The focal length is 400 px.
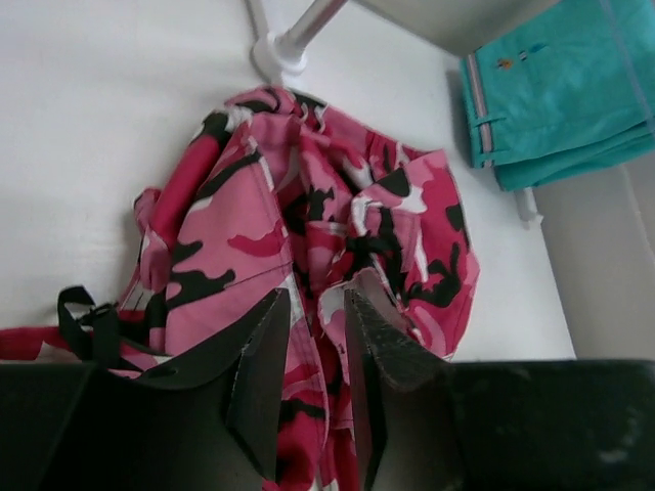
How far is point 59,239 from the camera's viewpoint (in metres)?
0.289

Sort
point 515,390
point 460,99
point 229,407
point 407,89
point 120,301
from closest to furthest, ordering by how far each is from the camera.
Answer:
point 515,390 < point 229,407 < point 120,301 < point 407,89 < point 460,99

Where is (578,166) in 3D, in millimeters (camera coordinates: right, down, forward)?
(405, -139, 646)

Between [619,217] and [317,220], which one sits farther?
[619,217]

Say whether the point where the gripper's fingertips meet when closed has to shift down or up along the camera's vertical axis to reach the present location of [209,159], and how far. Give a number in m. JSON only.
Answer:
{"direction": "up", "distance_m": 0.090}

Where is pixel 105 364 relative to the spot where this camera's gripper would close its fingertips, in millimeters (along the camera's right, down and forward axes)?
(-128, 51, 87)

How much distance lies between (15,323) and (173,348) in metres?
0.112

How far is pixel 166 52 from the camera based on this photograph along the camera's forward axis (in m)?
0.385

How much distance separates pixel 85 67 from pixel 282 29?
0.707 feet

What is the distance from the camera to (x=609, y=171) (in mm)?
737

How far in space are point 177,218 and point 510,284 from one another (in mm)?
542

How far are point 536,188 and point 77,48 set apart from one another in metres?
0.816

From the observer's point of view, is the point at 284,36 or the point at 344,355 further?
the point at 284,36

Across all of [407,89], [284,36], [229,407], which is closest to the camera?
[229,407]

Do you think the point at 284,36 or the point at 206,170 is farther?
the point at 284,36

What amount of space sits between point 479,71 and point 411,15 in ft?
0.510

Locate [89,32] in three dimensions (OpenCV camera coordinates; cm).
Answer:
(-21.0, -19.1, 34.5)

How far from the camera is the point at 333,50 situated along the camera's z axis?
540mm

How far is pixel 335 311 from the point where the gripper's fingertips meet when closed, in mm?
219

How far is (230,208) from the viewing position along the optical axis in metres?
0.285

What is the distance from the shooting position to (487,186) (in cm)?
69.1

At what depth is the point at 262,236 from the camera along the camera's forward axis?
29.1 cm

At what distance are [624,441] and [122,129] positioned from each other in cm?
38.5

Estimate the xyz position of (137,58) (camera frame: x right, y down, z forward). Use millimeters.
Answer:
(-178, -177, 365)

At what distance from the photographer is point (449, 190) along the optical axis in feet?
1.488

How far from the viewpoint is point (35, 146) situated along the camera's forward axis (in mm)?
295

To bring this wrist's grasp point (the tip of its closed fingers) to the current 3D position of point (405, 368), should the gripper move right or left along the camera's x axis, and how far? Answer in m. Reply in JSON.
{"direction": "right", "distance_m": 0.020}
